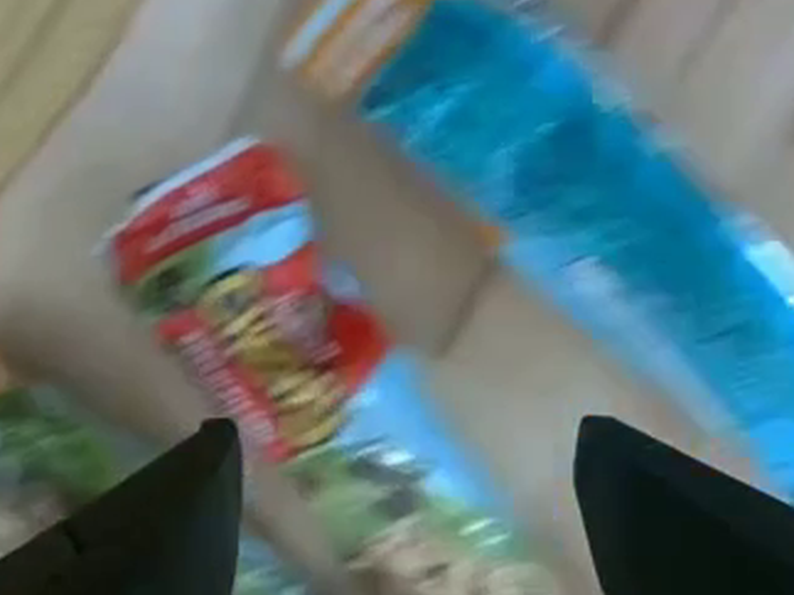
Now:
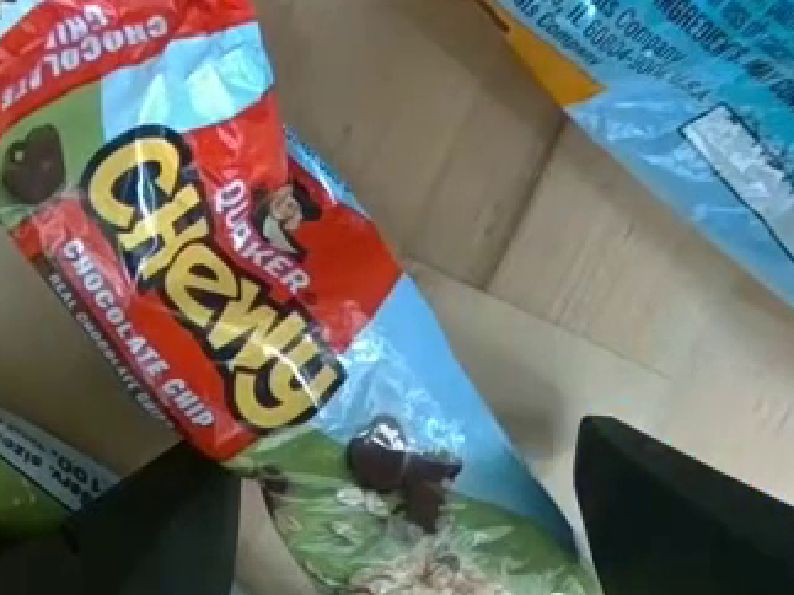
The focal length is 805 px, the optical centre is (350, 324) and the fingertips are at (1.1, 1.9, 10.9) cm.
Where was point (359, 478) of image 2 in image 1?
[364, 477]
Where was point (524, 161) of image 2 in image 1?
[469, 276]
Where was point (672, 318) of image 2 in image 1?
[568, 375]
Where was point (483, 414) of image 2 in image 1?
[449, 435]
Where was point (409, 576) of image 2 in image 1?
[394, 544]
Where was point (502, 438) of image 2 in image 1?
[457, 453]
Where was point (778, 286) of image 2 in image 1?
[631, 360]
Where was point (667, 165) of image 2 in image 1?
[558, 287]
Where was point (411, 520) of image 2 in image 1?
[398, 505]
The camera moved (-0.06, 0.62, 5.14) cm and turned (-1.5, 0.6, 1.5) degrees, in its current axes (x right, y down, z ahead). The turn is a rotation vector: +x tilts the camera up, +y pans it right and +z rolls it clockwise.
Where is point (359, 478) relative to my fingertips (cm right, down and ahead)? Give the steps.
Match in image 1: (364, 477)
Lens distortion: small
Corrected for the turn = (364, 477) rotated by (1.5, -0.6, -1.5) degrees = (359, 455)
Parallax in y = 455 - 478 = -23 px
Pixels from centre = 455 - 324 = 131 px
Depth = (focal length × move down - pixels from centre × move ahead) / parallax = (805 × 0.62 - 131 × 5.14) / (-23) = (499.1 - 673.34) / (-23) = -174.24 / (-23) = 7.6 cm
Right of the camera = (x - centre x) × depth / focal length = (359 - 350) × 7.6 / 805 = 0.1 cm
Down from the camera = (y - centre y) × depth / focal length = (478 - 324) × 7.6 / 805 = 1.5 cm
Offset = (right, down, depth) - fingertips = (0.1, 1.5, 7.6) - (1.1, 1.9, 10.9) = (-1.0, -0.4, -3.3) cm
If I closed now, would that point be between the fingertips? maybe
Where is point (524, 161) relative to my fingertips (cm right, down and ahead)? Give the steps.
Match in image 1: (469, 276)
Lens distortion: small
Corrected for the turn = (469, 276) rotated by (1.5, -0.6, -1.5) degrees = (459, 252)
Parallax in y = 252 - 161 = 91 px
Pixels from centre = 252 - 324 = -72 px
Depth = (focal length × move down - pixels from centre × move ahead) / parallax = (805 × 0.62 - (-72) × 5.14) / 91 = (499.1 - (-370.08)) / 91 = 869.18 / 91 = 9.6 cm
Right of the camera = (x - centre x) × depth / focal length = (524 - 350) × 9.6 / 805 = 2.1 cm
Down from the camera = (y - centre y) × depth / focal length = (161 - 324) × 9.6 / 805 = -1.9 cm
Offset = (right, down, depth) - fingertips = (2.1, -1.9, 9.6) - (1.1, 1.9, 10.9) = (1.0, -3.8, -1.3) cm
If I closed now, would that point be between the fingertips? no
